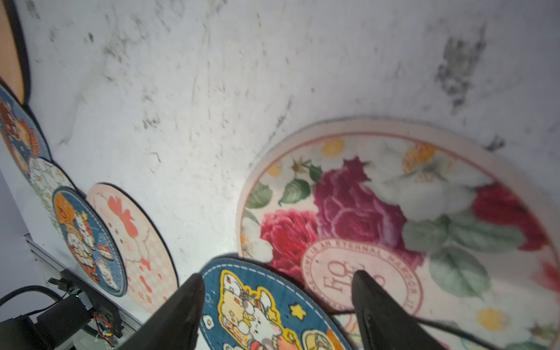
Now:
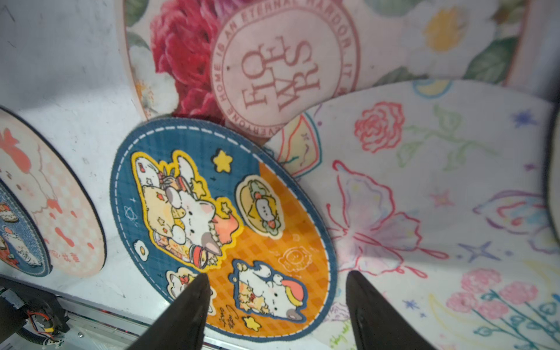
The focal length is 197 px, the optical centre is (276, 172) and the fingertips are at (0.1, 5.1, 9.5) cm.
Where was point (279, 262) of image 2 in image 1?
out of view
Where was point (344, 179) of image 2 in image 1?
out of view
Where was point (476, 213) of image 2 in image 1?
out of view
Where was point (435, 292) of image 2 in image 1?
out of view
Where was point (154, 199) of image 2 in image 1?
[231, 299]
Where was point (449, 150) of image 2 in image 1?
out of view
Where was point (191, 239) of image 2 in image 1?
[253, 335]
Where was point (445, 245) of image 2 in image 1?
out of view
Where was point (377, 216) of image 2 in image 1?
out of view
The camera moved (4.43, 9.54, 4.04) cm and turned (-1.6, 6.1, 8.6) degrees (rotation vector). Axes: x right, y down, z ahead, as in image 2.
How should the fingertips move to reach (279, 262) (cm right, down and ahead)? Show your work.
Same point in image 1: out of view, so can't triangulate
Depth by eye ≈ 12.8 cm
Right of the camera ≈ 0.2 cm
Down from the camera ≈ 5.5 cm
From the fingertips = (right, down, depth) - fingertips = (0.2, 5.5, 12.8) - (0.1, 5.1, 9.5) = (0.1, 0.4, 3.3) cm
Would closing now pinch that exact spot? no
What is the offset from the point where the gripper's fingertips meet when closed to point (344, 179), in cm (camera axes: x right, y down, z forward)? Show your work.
Same point in image 1: out of view, so can't triangulate
Depth by eye ≈ 9.9 cm
Right of the camera = (x - centre x) × depth / focal length = (344 - 276) × 9.9 / 197 = 3.4 cm
Down from the camera = (y - centre y) × depth / focal length = (179 - 172) × 9.9 / 197 = 0.4 cm
From the fingertips = (right, down, depth) - fingertips = (3.4, 0.4, 9.9) - (0.1, 5.1, 9.5) = (3.3, -4.7, 0.4) cm
Would closing now pinch that exact spot? no
